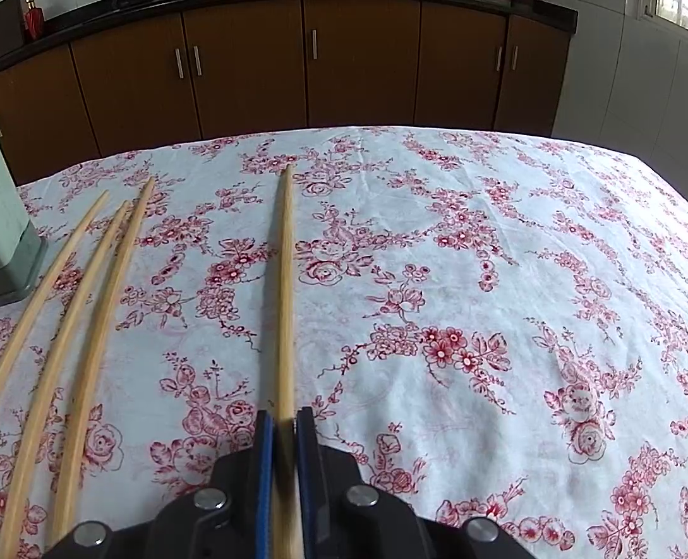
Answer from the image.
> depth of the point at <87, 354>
13.9 cm.
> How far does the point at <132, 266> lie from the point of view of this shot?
18.4 cm.
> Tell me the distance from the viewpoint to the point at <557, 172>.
31.6 cm.
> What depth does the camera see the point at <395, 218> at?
22.4 cm.
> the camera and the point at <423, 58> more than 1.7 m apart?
No.
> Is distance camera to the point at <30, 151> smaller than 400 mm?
No.
